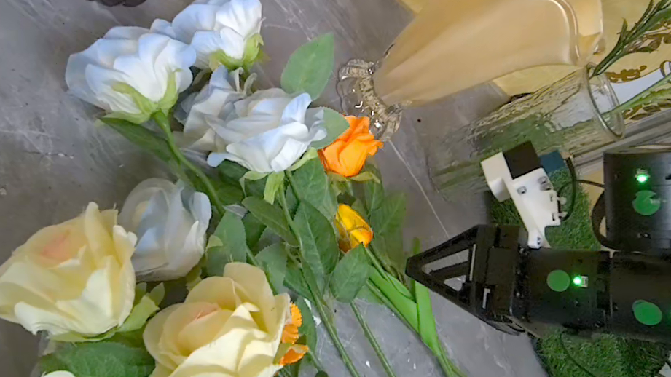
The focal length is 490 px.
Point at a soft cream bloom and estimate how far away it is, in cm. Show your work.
Pixel: (210, 339)
Endpoints: (150, 320), (280, 342)
Size in pixels = sqrt((280 - 150)^2 + (342 - 320)^2) = 132 px
Actual size: about 7.2 cm
Distance = focal length * actual size / size in pixels = 490 * 7.2 / 132 = 26.7 cm
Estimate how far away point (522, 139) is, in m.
0.517
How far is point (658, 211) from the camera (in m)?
0.315
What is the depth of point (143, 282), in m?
0.271
